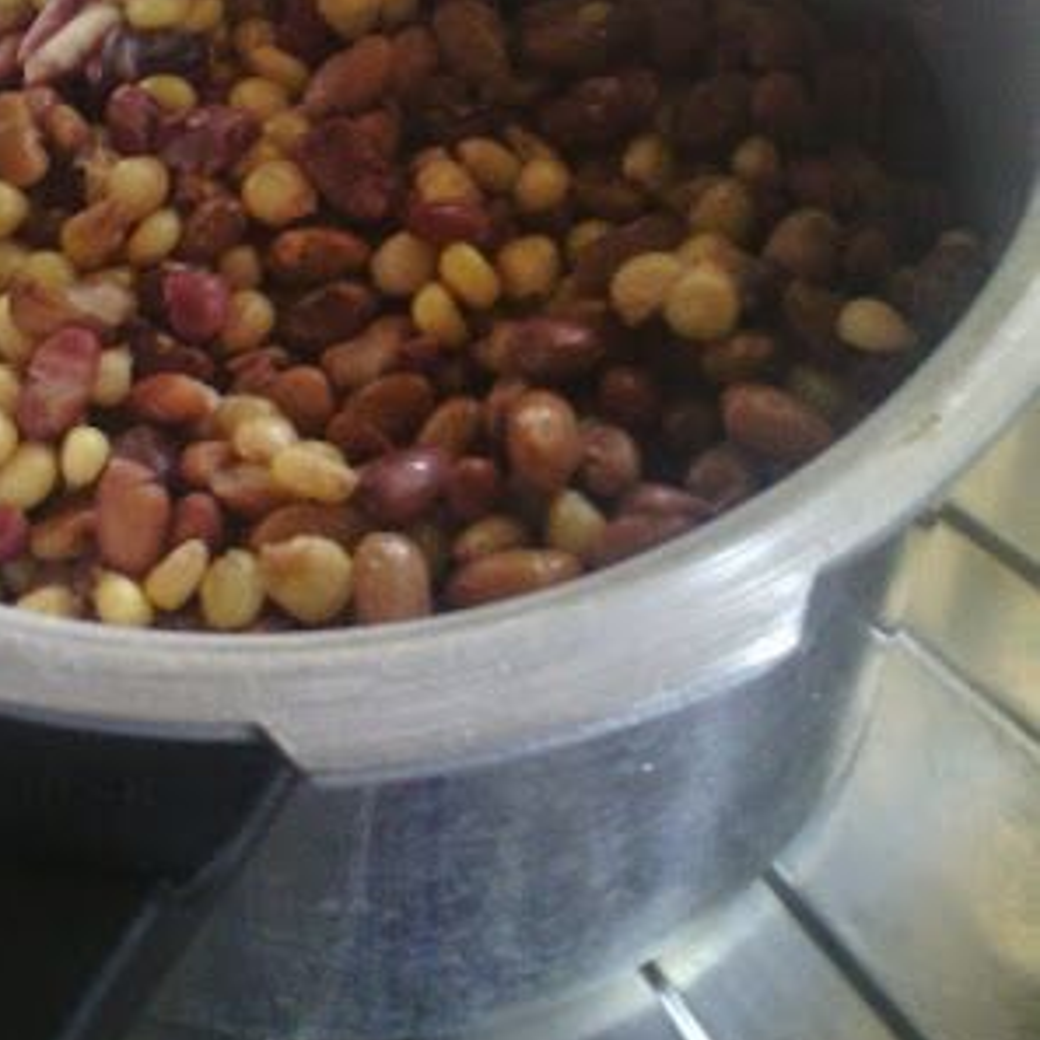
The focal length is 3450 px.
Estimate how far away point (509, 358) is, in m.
0.53
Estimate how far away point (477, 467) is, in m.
0.51
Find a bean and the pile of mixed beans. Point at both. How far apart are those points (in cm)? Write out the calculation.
Bean: at (509, 576), depth ≈ 48.9 cm
Pile of mixed beans: at (320, 257), depth ≈ 55.4 cm
Offset across the image ≈ 5.2 cm
Depth offset = 55.4 - 48.9 = 6.5 cm
Distance = √(offset across the image² + depth offset²) = √(5.2² + 6.5²) = 8.3 cm
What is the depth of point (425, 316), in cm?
54.7
